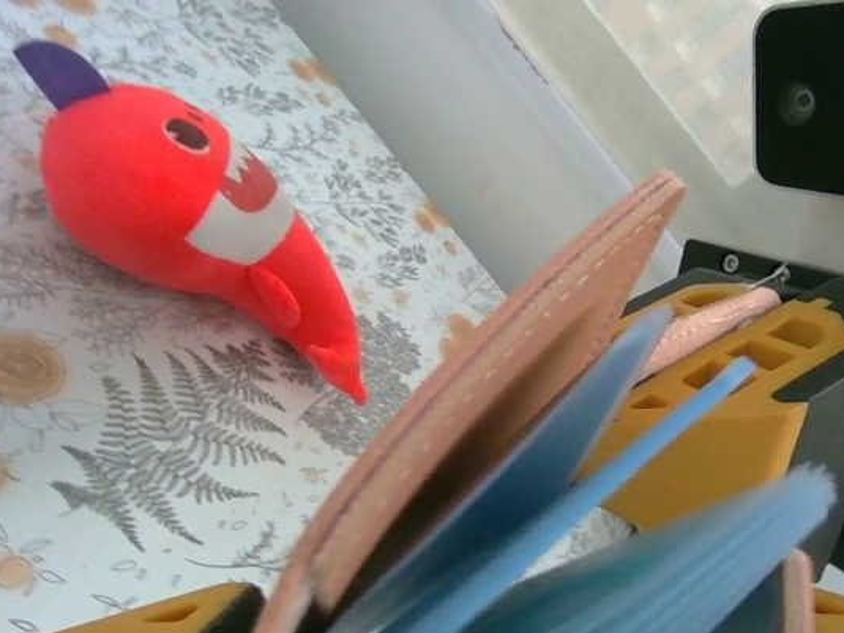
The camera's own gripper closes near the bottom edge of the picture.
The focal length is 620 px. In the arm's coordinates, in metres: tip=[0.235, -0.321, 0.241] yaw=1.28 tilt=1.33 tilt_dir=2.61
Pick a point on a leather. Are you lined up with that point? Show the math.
Leather: at (467, 414)
Where the gripper would land, going straight down: below the image
Offset right in the image ~ -0.033 m
Offset up in the image ~ -0.002 m
Image right, in the arm's axes = (cos(yaw), sin(yaw)) = (cos(1.28), sin(1.28)) = (0.287, 0.958)
Image up, in the arm's axes = (-sin(yaw), cos(yaw)) = (-0.958, 0.287)
Move = offset right * image right + offset up * image up = -0.033 * (0.287, 0.958) + (-0.002) * (-0.958, 0.287) = (-0.008, -0.032) m
Target = tip + move = (0.235, -0.321) + (-0.008, -0.032) = (0.227, -0.353) m
Distance to move = sqrt((-0.008)**2 + (-0.032)**2) = 0.033 m
Lined up (within 0.02 m)? 0.033 >= 0.02, so no
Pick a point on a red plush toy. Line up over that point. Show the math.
Red plush toy: at (152, 185)
Where the gripper would land, going straight down: below the image
Offset right in the image ~ -0.085 m
Offset up in the image ~ 0.235 m
Image right, in the arm's axes = (cos(yaw), sin(yaw)) = (cos(1.28), sin(1.28)) = (0.287, 0.958)
Image up, in the arm's axes = (-sin(yaw), cos(yaw)) = (-0.958, 0.287)
Move = offset right * image right + offset up * image up = -0.085 * (0.287, 0.958) + 0.235 * (-0.958, 0.287) = (-0.250, -0.014) m
Target = tip + move = (0.235, -0.321) + (-0.250, -0.014) = (-0.015, -0.335) m
Distance to move = sqrt((-0.250)**2 + (-0.014)**2) = 0.250 m
Lined up to begin with (within 0.02 m)? 0.250 >= 0.02, so no
